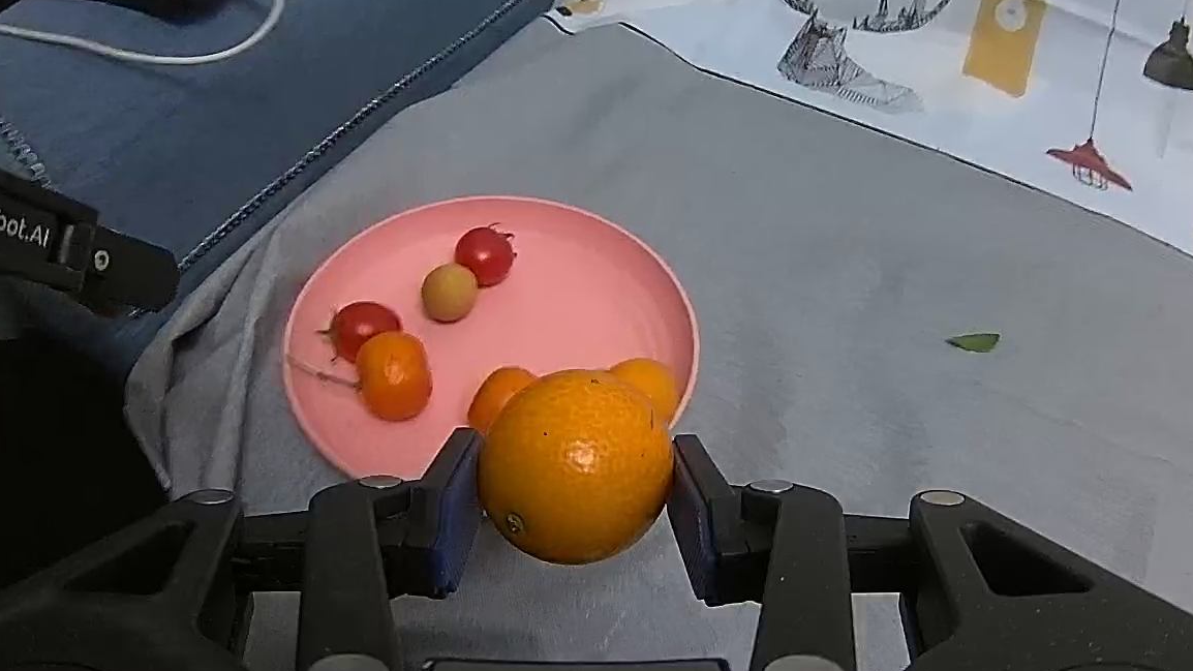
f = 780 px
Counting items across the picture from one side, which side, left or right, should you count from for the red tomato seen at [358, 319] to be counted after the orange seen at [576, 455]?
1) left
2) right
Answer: 2) right
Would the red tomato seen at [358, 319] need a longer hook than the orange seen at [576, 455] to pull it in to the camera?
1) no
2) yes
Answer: 2) yes
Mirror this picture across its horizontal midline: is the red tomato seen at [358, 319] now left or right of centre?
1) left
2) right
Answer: 1) left
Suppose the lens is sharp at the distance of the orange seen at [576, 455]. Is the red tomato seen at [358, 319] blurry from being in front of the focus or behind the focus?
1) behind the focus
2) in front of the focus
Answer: 1) behind the focus
